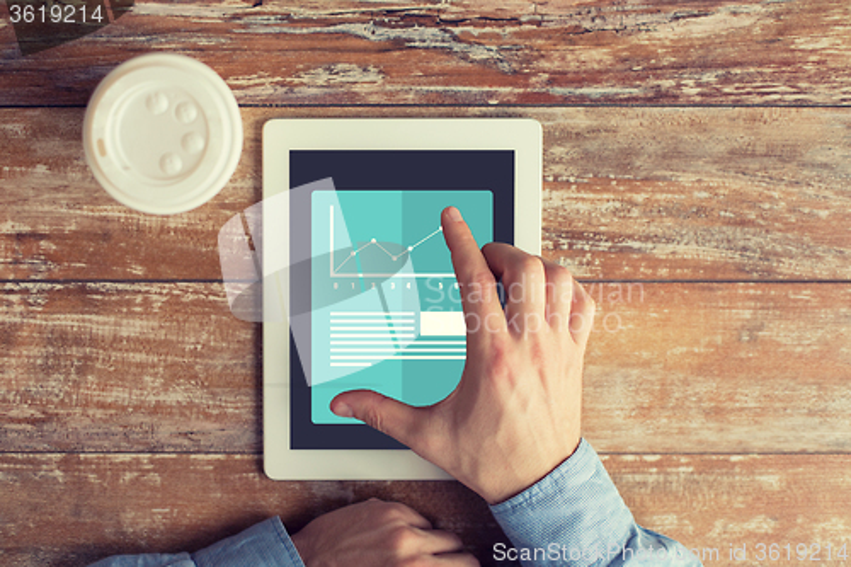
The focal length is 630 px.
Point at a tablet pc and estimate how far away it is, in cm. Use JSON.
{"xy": [375, 273], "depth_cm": 41.8}
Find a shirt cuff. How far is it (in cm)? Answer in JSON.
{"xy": [569, 509], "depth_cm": 36.8}
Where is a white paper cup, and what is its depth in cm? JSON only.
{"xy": [162, 133], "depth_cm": 37.2}
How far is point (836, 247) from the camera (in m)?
0.423
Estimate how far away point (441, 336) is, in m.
0.419
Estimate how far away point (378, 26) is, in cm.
41.4
